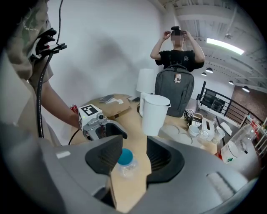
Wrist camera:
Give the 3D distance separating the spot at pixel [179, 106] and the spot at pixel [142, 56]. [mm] 760 mm
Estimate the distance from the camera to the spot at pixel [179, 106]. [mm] 451 mm
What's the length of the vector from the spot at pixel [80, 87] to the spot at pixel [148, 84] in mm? 560 mm
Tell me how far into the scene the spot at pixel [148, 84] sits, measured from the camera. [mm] 456 mm
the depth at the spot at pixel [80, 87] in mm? 417 mm
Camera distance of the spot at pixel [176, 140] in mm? 260 mm
